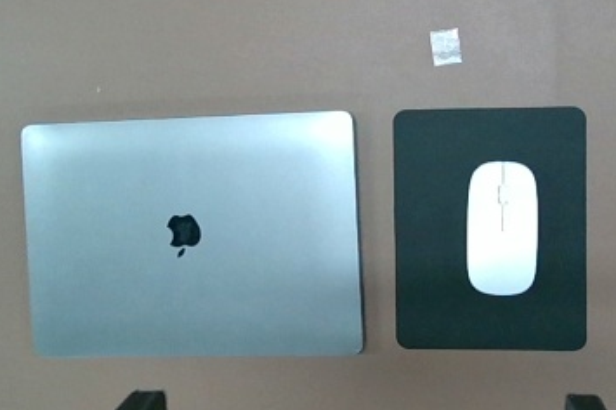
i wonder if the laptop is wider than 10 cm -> Yes
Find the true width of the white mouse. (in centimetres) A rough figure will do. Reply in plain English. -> 6 cm, roughly.
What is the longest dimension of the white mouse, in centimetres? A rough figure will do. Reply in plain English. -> Around 11 cm long.
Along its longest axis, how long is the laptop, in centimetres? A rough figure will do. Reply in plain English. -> 30 cm end to end.
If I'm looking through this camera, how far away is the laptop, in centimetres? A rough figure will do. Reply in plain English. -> It's roughly 59 cm from the lens.
